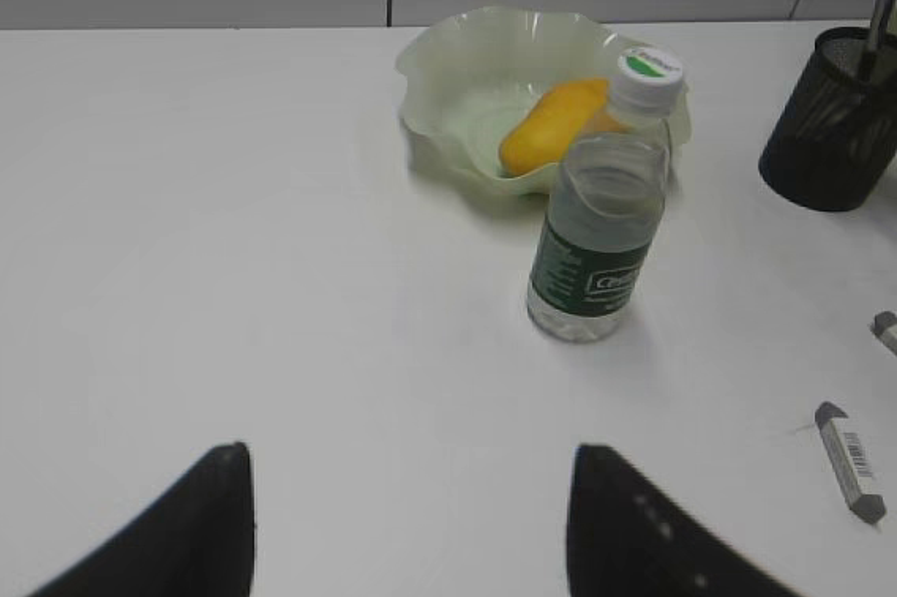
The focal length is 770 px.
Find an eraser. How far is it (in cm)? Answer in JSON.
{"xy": [848, 460], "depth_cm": 39.7}
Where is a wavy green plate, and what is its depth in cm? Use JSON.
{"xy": [450, 65], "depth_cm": 60.4}
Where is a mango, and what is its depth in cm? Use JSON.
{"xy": [550, 117], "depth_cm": 52.9}
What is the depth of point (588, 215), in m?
0.391
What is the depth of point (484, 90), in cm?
62.3
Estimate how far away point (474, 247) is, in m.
0.510
